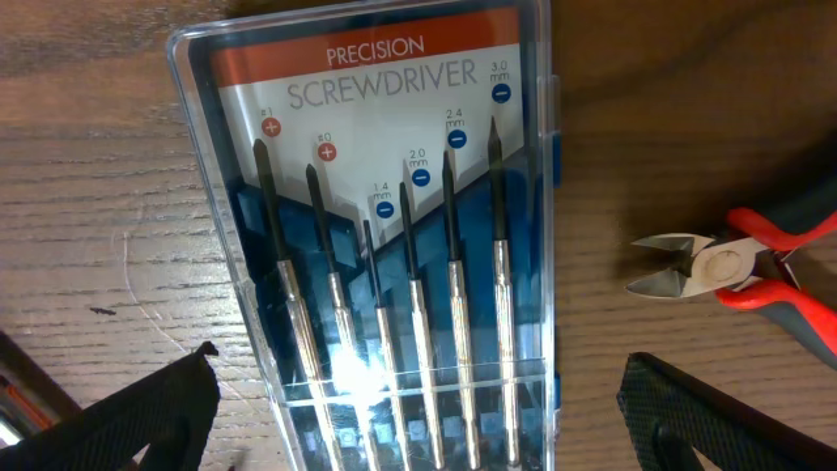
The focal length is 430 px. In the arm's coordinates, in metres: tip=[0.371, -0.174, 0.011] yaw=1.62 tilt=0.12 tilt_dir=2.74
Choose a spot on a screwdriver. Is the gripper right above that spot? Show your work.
Screwdriver: at (297, 312)
Going straight down, the gripper lands at: (411, 346)
Offset right in the image ≈ -0.029 m
Offset up in the image ≈ 0.010 m
Image right, in the arm's axes = (cos(yaw), sin(yaw)) = (cos(1.62), sin(1.62)) = (-0.049, 0.999)
Image up, in the arm's axes = (-sin(yaw), cos(yaw)) = (-0.999, -0.049)
Move = offset right · image right + offset up · image up = -0.029 · (-0.049, 0.999) + 0.010 · (-0.999, -0.049) = (-0.009, -0.029) m
Target = tip + move = (0.371, -0.174) + (-0.009, -0.029) = (0.362, -0.203) m
Distance to move = √((-0.009)² + (-0.029)²) = 0.030 m
Lined up (within 0.02 m)? 0.030 ≥ 0.02, so no
